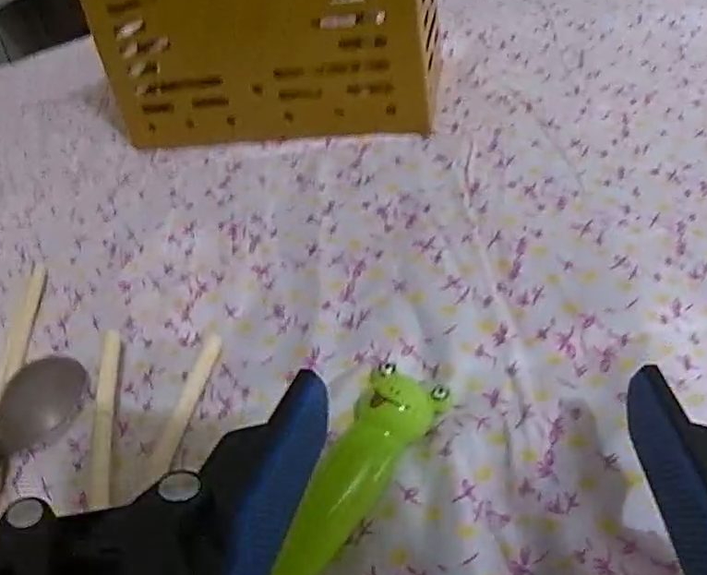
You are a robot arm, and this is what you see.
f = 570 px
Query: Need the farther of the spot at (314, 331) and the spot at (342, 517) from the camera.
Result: spot at (314, 331)
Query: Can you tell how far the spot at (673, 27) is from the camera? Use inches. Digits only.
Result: 10.2
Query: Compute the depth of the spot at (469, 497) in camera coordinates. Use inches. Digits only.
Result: 5.1
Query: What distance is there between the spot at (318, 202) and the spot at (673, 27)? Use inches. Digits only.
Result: 8.9
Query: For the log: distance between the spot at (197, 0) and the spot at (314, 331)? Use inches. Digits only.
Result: 5.5
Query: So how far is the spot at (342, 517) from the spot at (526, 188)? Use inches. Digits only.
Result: 5.1
